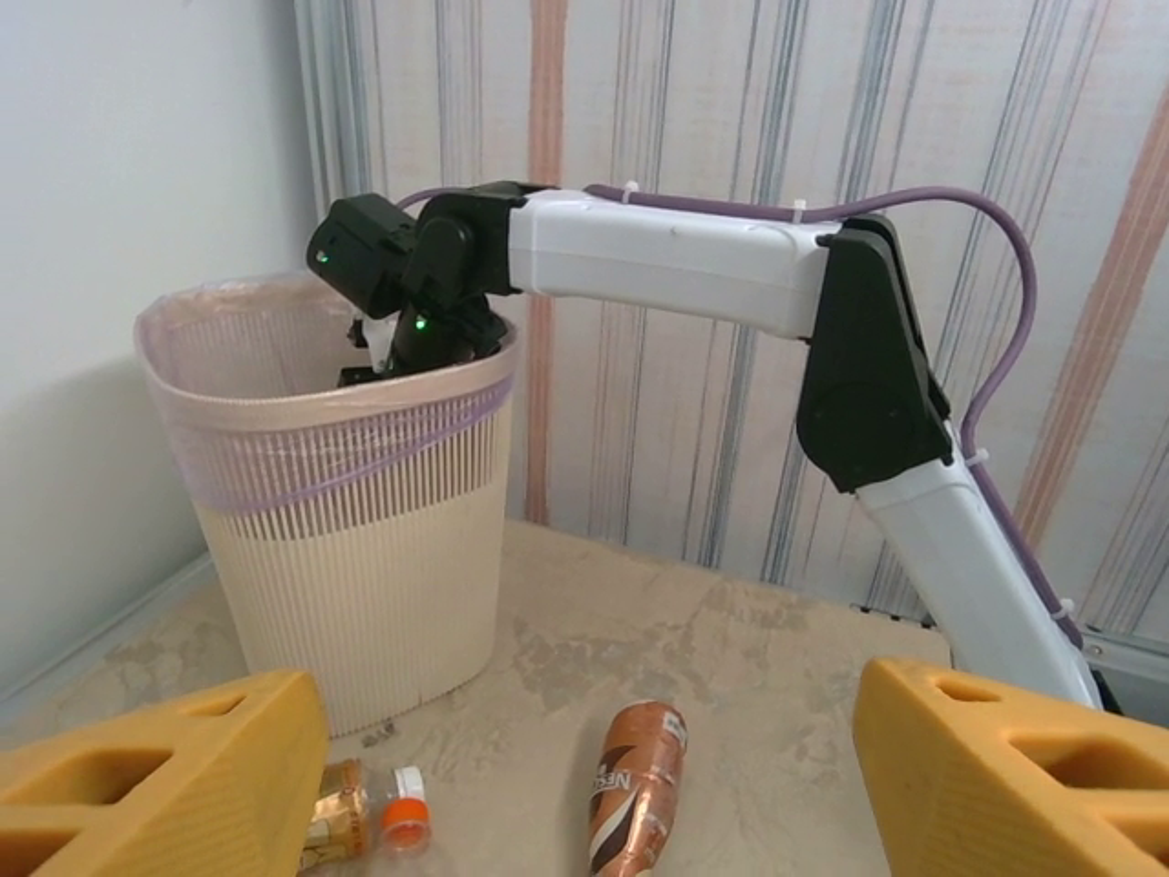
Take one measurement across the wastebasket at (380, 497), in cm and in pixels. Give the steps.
True span ~ 37.4 cm
Edge pixels: (301, 274), (449, 688)
Apparent span = sqrt((449 - 301)**2 + (688 - 274)**2) = 440 px
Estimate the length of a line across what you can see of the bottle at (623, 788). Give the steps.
True span ~ 5.5 cm
Edge pixels: (595, 784), (676, 797)
Apparent span = sqrt((676 - 595)**2 + (797 - 784)**2) = 82 px
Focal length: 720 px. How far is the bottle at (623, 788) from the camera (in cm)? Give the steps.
Distance = focal length * true span / apparent span = 720 * 5.5 / 82 = 48.3 cm
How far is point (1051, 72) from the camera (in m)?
0.551
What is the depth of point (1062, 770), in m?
0.071
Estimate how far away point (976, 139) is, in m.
0.586
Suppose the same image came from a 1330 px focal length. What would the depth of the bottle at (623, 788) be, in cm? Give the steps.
Distance = focal length * true span / apparent span = 1330 * 5.5 / 82 = 89.2 cm
